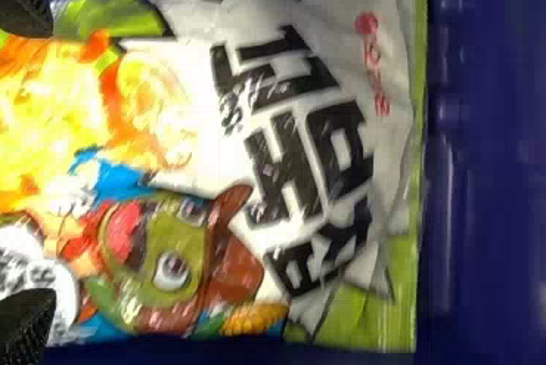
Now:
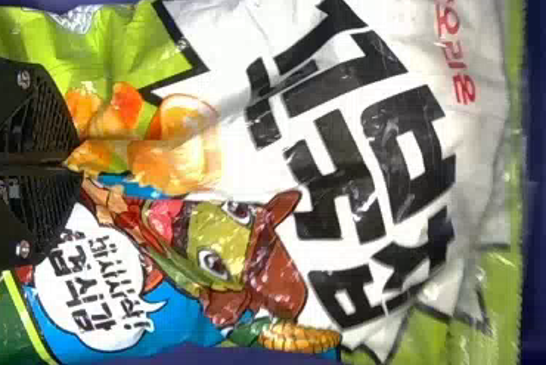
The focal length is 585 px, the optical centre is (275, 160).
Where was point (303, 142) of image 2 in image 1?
moved
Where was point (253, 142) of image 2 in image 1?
moved
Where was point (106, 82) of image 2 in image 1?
moved
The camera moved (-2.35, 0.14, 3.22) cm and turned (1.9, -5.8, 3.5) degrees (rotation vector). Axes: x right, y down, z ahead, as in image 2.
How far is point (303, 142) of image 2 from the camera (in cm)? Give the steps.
Same point in image 1: it moved, so can't triangulate
Depth by eye ≈ 16.4 cm
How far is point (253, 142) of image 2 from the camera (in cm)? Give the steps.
Same point in image 1: it moved, so can't triangulate
Depth by eye ≈ 16.7 cm
